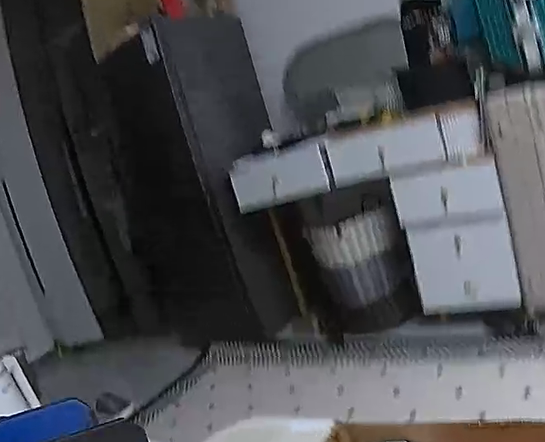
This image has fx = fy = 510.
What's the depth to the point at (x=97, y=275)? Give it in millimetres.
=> It's 3096 mm away.
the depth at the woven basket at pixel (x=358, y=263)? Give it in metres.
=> Estimated at 1.959 m.
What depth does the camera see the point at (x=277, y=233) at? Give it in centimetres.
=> Roughly 223.2 cm from the viewpoint.
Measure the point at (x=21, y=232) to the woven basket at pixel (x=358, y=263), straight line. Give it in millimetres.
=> That's roughly 2616 mm.
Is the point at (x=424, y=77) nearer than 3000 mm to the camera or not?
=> Yep
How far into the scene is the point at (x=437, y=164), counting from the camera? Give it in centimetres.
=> 166.3 cm from the camera.
